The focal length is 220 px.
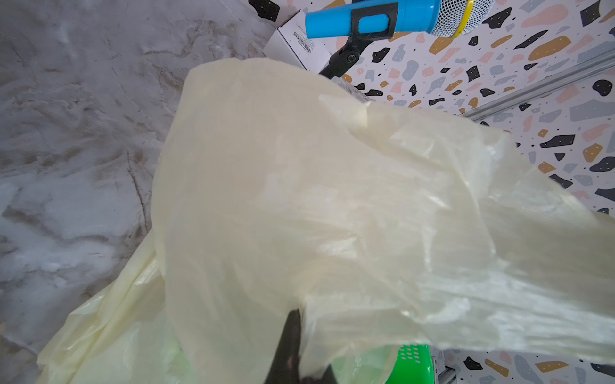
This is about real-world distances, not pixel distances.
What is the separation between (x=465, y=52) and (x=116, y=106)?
679 millimetres

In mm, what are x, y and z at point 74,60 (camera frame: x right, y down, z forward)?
(-237, -138, 222)

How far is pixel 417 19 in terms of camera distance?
0.21m

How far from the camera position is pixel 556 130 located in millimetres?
577

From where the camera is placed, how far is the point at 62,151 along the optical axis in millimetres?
206

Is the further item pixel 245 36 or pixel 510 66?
pixel 510 66

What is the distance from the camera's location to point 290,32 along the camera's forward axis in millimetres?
360

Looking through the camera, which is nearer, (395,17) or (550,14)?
(395,17)

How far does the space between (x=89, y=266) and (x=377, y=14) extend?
36.7 centimetres

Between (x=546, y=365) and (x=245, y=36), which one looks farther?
(x=546, y=365)

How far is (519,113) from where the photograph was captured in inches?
24.89

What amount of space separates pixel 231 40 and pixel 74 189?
28.9 cm

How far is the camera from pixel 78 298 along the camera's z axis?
0.654 feet

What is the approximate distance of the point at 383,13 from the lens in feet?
0.70

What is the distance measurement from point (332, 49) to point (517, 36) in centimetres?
39.7

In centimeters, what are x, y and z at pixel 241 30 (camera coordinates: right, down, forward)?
(-10.4, -27.0, 36.0)

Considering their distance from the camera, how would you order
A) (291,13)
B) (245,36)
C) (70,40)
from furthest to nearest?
1. (291,13)
2. (245,36)
3. (70,40)

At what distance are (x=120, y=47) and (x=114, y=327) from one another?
283 millimetres

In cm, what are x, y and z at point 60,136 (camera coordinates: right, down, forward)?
(-23.5, -6.1, 20.7)

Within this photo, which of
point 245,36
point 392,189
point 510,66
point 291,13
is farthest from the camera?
point 510,66

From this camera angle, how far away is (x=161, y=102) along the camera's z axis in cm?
26.7

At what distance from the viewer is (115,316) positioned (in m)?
0.20

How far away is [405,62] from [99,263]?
66.1 cm
